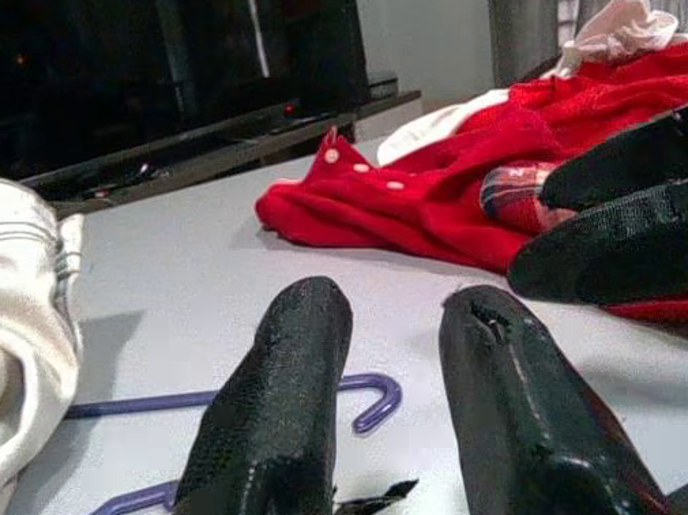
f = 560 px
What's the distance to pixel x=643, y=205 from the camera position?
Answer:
The range from the camera to pixel x=643, y=205 is 0.142 metres.
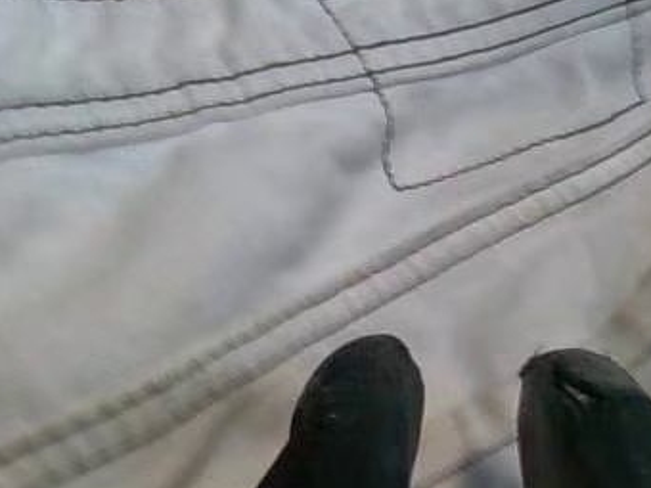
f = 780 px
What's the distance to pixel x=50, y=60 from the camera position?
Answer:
The range from the camera to pixel x=50, y=60 is 0.133 metres.
